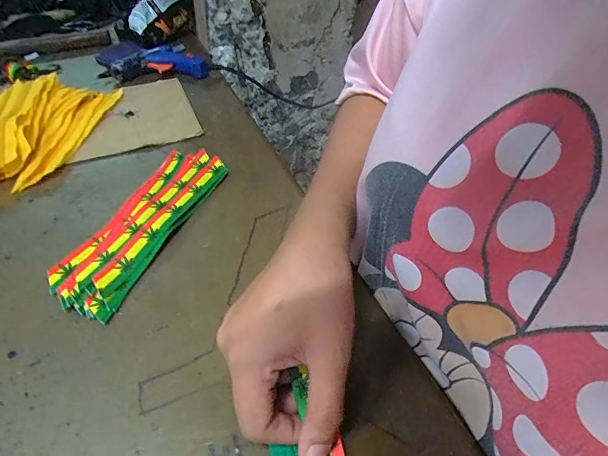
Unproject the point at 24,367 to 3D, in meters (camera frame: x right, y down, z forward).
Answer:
(-0.178, 0.089, 0.237)

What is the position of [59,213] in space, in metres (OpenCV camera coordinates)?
(-0.225, -0.014, 0.341)

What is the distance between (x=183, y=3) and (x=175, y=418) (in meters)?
0.652

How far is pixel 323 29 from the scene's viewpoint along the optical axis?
0.556 meters

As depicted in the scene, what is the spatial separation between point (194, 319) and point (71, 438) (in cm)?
9.3

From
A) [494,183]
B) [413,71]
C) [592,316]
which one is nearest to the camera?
[592,316]

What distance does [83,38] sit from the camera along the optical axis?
0.595 m

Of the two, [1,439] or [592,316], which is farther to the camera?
[1,439]

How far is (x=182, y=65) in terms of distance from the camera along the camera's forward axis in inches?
21.53

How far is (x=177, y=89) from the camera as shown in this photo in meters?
0.510

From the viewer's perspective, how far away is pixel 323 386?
0.187 meters

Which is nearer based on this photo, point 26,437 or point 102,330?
point 26,437

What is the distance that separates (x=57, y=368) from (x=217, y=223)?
6.15 inches

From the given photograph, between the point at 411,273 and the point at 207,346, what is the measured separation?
0.466 feet

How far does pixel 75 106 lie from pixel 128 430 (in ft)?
1.324

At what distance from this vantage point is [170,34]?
24.65 inches

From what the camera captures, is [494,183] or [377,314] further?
[377,314]

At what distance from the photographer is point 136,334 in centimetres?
25.5

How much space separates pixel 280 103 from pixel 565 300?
1.761 ft

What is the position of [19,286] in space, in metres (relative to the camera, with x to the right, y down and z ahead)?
(-0.216, 0.044, 0.282)

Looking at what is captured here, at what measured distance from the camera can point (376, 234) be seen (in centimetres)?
22.4

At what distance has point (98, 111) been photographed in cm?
45.8

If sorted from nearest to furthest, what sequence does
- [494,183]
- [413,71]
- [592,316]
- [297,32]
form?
[592,316] → [494,183] → [413,71] → [297,32]
